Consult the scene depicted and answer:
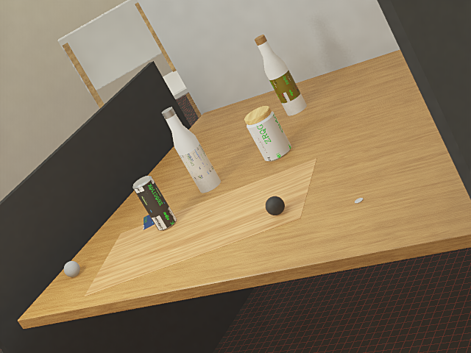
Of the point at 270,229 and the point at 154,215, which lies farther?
the point at 154,215

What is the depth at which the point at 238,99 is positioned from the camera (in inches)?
119.88

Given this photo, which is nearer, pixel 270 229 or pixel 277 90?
pixel 270 229

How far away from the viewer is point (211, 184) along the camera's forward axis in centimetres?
247.3

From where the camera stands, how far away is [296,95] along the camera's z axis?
2661mm

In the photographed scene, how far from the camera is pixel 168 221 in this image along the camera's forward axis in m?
2.38

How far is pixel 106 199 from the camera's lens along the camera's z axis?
2.81 m

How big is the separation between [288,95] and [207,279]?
78.8 centimetres

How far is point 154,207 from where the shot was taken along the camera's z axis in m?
2.36

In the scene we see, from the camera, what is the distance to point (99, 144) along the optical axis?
2.84m

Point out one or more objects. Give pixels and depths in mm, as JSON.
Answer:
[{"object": "ball", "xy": [71, 268], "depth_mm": 2393}]

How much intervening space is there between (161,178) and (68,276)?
1.552 feet

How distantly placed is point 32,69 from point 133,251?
12.025ft

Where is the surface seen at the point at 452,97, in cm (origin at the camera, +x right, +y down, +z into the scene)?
(35.6, -13.0, 160.2)

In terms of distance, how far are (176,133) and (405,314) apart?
837 mm

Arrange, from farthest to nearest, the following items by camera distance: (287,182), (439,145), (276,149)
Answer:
(276,149) → (287,182) → (439,145)

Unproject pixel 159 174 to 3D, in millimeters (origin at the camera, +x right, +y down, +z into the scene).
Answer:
(-218, -5, 2798)

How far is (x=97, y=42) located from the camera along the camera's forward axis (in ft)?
14.62
